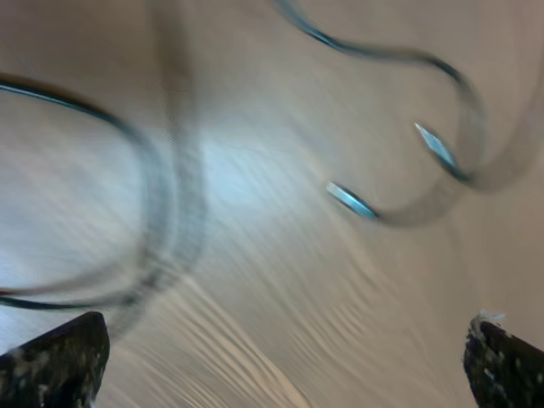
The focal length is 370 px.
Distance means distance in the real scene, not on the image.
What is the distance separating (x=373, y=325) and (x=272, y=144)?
8.33 inches

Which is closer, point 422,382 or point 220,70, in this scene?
point 220,70

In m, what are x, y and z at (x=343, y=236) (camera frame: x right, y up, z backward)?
(0.059, -0.026, -0.298)

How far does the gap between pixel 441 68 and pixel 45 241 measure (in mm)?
296

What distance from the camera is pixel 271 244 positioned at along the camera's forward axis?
0.276 meters

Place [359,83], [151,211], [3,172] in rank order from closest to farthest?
[3,172] < [151,211] < [359,83]

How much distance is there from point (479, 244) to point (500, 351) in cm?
33.3

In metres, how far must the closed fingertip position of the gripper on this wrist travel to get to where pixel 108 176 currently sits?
0.167

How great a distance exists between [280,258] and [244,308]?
4.9 cm

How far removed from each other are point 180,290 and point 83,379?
7.01 inches

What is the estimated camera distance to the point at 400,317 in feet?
1.186

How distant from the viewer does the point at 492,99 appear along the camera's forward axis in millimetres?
305

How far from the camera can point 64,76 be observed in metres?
0.196

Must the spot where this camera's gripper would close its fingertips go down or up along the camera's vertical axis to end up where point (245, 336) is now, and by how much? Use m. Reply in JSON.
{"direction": "down", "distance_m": 0.072}

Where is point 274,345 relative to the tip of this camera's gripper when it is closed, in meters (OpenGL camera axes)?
(-0.001, -0.086, -0.218)

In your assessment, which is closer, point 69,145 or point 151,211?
point 69,145

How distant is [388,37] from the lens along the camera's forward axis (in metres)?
0.251

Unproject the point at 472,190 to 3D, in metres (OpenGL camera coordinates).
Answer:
(0.188, 0.012, -0.335)

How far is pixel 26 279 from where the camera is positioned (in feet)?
0.734

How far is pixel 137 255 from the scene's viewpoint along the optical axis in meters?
0.243

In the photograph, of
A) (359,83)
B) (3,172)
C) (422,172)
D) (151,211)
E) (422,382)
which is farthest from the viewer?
(422,382)

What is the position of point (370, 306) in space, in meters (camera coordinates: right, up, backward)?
(0.092, -0.096, -0.339)

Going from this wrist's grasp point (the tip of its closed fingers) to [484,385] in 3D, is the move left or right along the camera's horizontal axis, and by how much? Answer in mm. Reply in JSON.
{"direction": "right", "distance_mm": 46}

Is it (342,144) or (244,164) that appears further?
(342,144)

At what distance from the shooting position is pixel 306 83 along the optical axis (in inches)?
9.55

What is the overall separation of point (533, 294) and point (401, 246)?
25.0 cm

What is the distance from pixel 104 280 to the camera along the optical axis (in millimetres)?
241
